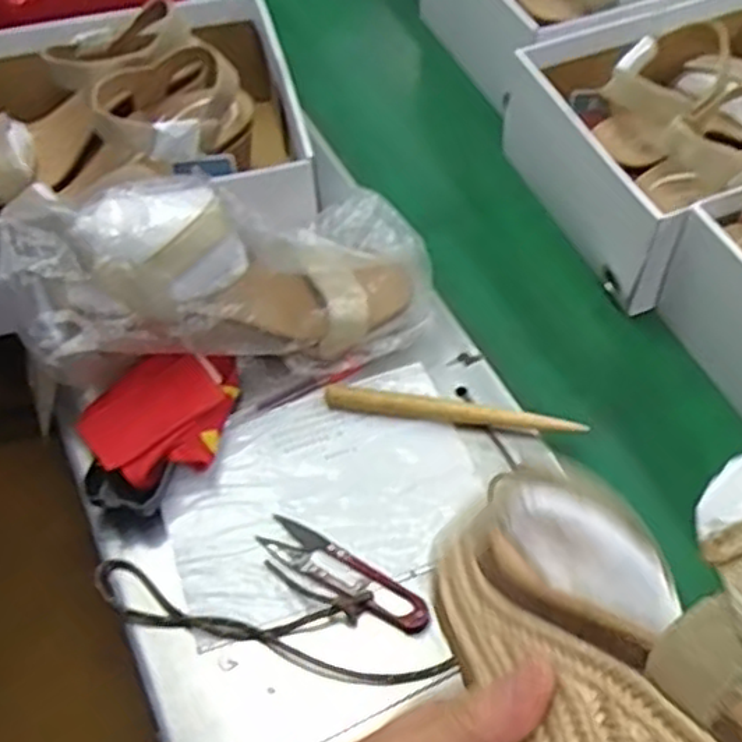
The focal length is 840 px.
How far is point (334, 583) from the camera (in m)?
0.514
